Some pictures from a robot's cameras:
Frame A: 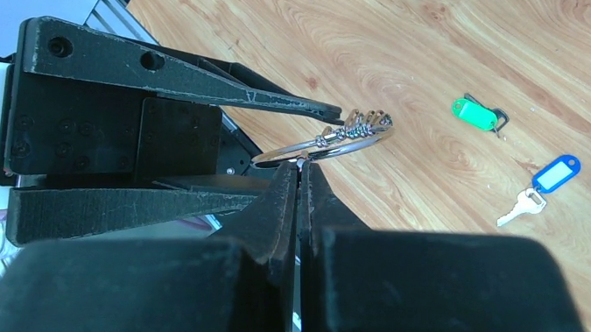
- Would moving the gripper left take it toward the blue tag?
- nope
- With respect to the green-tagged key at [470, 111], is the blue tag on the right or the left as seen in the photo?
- right
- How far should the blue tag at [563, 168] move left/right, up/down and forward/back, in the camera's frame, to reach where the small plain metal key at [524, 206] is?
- 3.1 cm left / 4.1 cm down / 1.4 cm forward
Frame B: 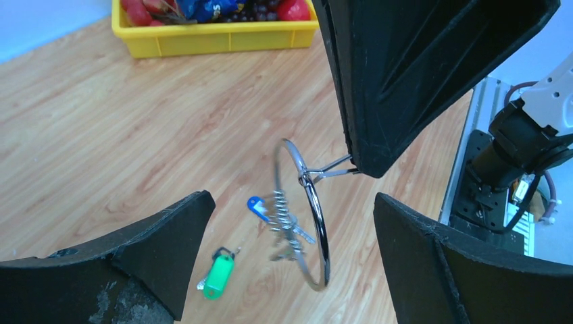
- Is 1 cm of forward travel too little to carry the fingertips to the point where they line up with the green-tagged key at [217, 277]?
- yep
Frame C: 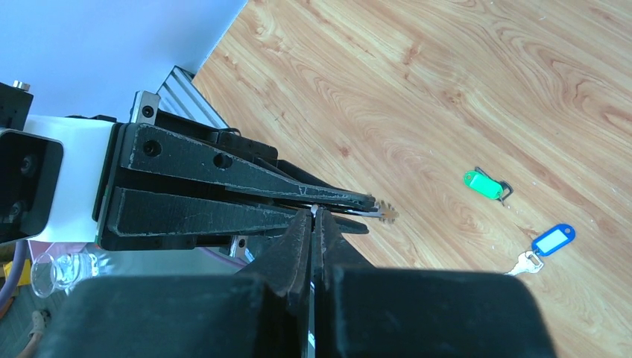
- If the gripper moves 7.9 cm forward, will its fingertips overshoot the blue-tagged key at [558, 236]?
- nope
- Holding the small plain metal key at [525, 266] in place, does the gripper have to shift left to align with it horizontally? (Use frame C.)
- nope
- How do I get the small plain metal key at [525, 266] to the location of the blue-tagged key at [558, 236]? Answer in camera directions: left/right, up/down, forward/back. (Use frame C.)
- 3.0 cm right / 3.9 cm up / 1.3 cm back
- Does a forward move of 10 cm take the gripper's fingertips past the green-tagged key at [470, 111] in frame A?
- nope
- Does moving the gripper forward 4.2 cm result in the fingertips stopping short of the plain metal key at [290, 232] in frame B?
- yep
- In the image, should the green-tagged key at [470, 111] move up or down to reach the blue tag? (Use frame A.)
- down
